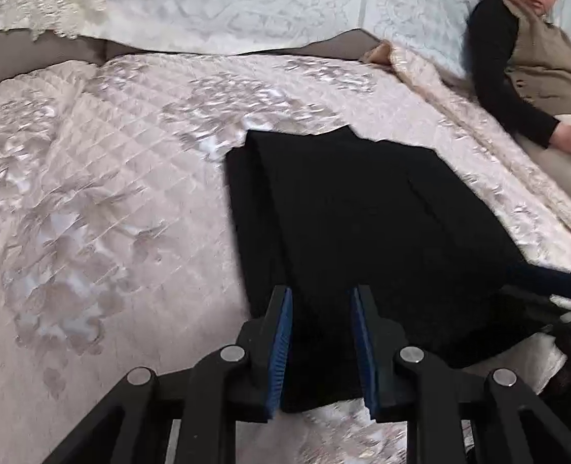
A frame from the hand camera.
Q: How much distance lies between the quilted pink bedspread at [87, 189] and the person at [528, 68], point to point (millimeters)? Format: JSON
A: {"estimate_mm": 825}
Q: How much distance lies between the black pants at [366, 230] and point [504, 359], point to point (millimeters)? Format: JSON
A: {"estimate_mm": 140}
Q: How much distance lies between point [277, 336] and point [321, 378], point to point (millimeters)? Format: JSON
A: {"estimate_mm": 60}
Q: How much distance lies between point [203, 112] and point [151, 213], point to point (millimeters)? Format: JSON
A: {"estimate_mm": 157}
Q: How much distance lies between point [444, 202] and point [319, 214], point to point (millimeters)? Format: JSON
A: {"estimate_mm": 111}
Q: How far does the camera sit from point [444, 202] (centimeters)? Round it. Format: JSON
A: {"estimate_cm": 23}
